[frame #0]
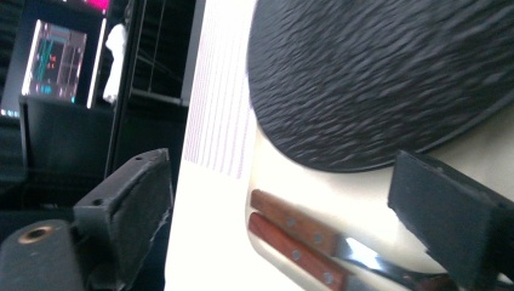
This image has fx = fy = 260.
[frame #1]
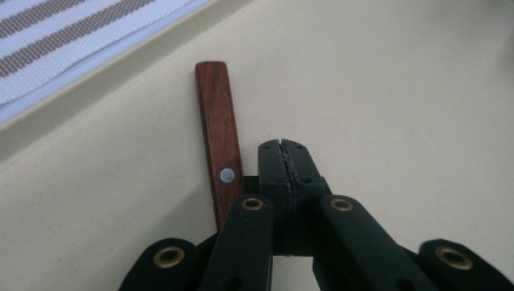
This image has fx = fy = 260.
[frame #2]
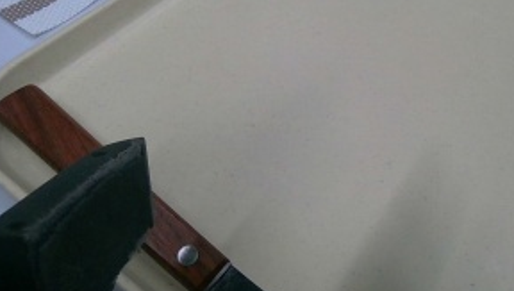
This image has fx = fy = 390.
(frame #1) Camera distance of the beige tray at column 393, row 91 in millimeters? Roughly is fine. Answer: Around 160 mm.
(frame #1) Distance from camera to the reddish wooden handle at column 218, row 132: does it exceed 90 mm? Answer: yes
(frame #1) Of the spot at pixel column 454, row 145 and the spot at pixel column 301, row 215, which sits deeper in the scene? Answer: The spot at pixel column 454, row 145, I'd say.
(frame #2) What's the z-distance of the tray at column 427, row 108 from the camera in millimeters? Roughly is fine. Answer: About 158 mm from the camera.
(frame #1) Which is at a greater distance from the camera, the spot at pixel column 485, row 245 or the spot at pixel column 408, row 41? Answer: The spot at pixel column 408, row 41 lies farther out.
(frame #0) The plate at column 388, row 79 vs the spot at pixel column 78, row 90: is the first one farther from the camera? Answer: no
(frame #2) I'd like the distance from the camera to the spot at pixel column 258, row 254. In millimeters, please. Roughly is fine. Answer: 130 mm from the camera.
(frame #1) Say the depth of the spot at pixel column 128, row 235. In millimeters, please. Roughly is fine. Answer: Close to 105 mm.
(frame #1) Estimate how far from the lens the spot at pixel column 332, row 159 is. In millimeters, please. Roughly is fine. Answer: It's roughly 134 mm from the lens.
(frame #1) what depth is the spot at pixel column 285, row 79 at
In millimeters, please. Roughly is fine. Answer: The camera is 149 mm from the spot at pixel column 285, row 79.
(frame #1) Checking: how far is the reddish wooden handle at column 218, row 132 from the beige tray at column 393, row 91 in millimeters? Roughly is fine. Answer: Approximately 112 mm.
